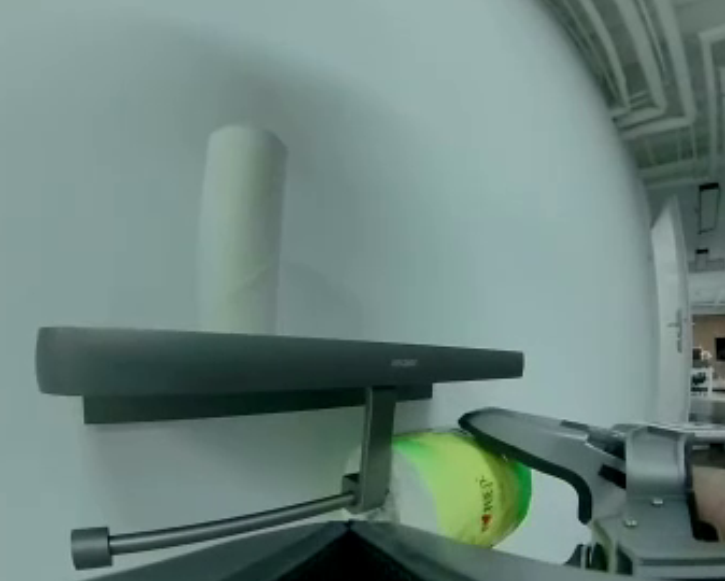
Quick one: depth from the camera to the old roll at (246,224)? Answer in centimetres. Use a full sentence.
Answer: The old roll at (246,224) is at a depth of 14.0 centimetres.
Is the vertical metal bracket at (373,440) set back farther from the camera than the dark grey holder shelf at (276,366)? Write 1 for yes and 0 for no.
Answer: 1
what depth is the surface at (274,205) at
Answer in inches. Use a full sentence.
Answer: The surface at (274,205) has a depth from the camera of 6.0 inches.
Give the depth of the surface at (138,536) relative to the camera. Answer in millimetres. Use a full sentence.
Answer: Looking through the camera, the surface at (138,536) is about 85 millimetres away.
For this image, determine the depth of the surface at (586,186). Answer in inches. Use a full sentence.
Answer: The surface at (586,186) lies at roughly 30.8 inches from the camera.
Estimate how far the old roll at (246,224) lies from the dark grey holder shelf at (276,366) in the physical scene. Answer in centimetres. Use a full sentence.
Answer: distance from the dark grey holder shelf at (276,366) to the old roll at (246,224) is roughly 6.7 centimetres
